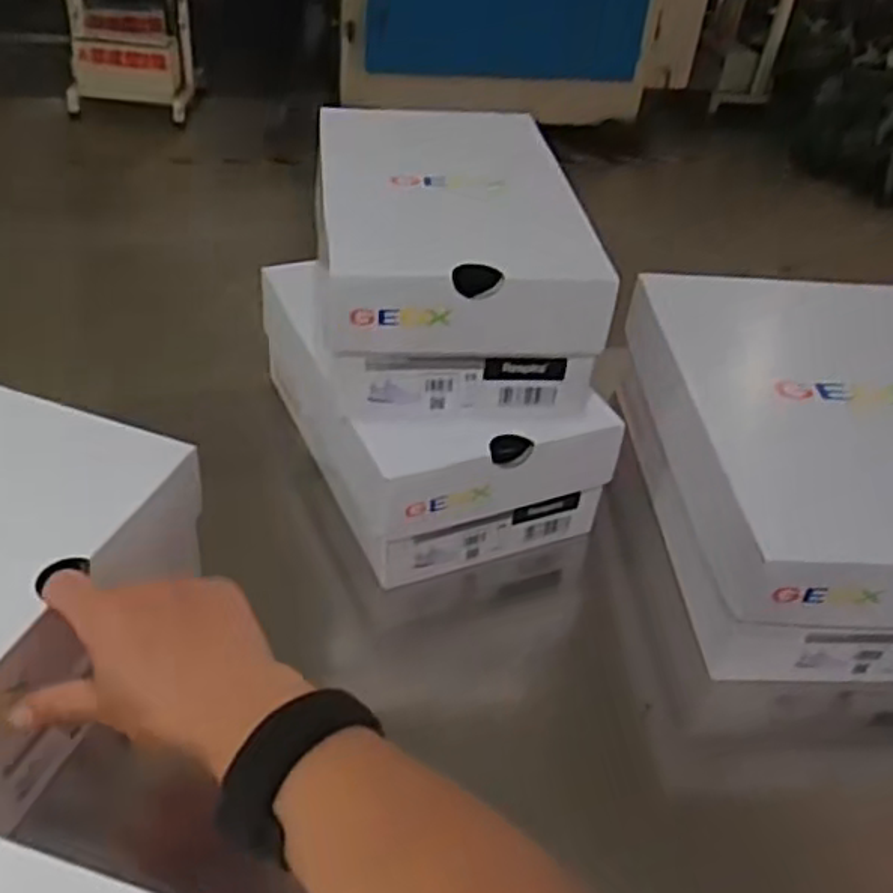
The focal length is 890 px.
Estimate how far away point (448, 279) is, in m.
0.566
